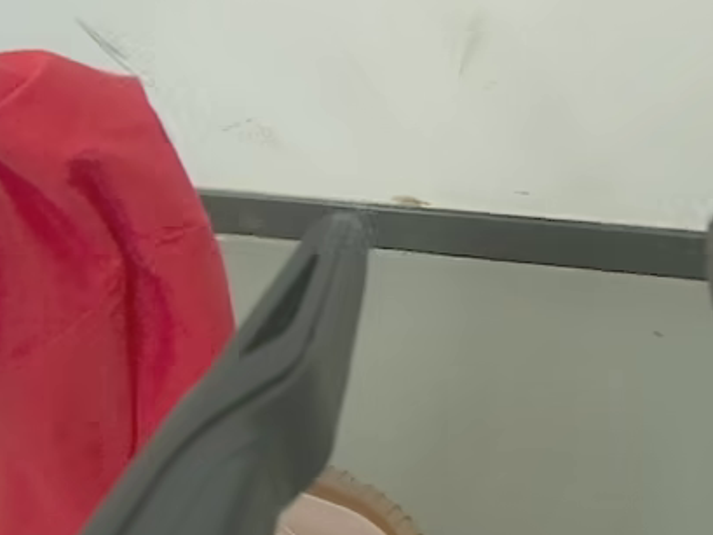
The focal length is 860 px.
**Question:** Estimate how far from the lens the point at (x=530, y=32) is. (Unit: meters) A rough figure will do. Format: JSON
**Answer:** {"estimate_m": 0.47}

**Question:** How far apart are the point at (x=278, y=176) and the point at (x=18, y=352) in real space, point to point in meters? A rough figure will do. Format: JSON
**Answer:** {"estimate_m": 0.39}

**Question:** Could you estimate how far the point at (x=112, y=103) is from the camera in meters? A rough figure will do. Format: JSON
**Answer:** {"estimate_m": 0.26}

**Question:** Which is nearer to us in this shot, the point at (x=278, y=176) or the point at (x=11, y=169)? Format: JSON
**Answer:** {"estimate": "point at (x=11, y=169)"}

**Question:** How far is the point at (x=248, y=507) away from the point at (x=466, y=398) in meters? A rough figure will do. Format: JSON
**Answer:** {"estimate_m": 0.51}

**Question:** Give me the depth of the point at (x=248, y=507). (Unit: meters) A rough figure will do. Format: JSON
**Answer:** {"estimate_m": 0.08}

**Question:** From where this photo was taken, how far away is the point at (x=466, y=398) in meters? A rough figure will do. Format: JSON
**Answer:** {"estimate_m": 0.58}

